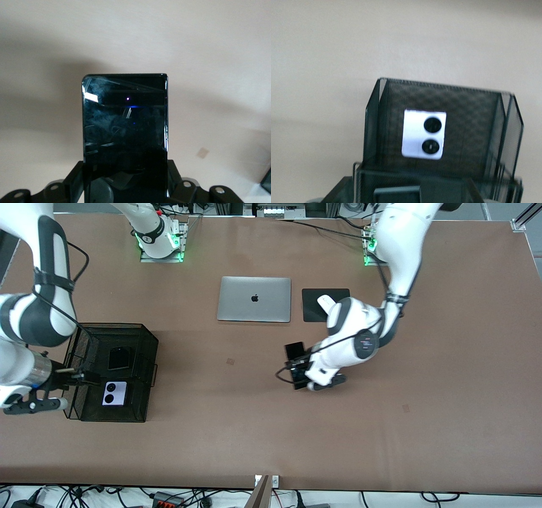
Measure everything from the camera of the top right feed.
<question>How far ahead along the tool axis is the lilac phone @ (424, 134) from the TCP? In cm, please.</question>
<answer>Approximately 16.4 cm</answer>
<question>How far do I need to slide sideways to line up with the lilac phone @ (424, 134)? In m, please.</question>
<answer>Right 0.018 m</answer>
